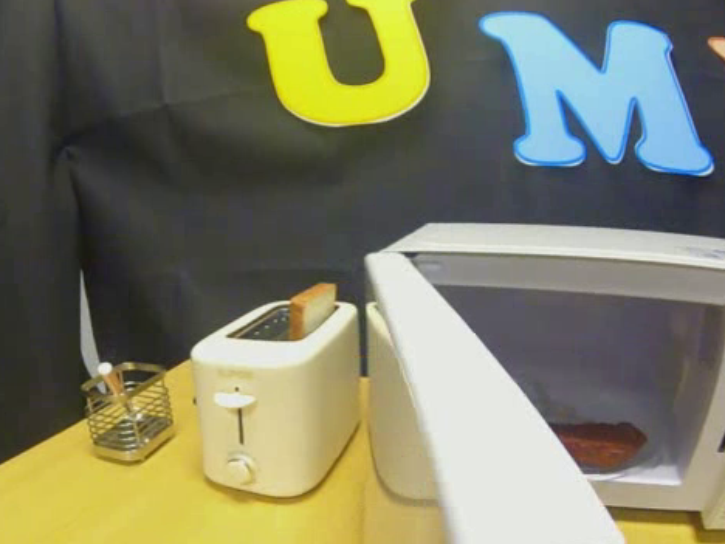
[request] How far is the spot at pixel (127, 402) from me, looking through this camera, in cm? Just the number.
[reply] 47.8
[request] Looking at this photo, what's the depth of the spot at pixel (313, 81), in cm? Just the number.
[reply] 80.8
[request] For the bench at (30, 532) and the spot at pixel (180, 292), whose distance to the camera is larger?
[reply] spot at pixel (180, 292)
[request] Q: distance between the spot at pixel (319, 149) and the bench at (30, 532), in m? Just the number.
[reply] 0.744
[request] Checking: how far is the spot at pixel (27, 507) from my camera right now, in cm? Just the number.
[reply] 37.4
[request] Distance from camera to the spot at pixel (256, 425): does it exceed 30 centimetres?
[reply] yes
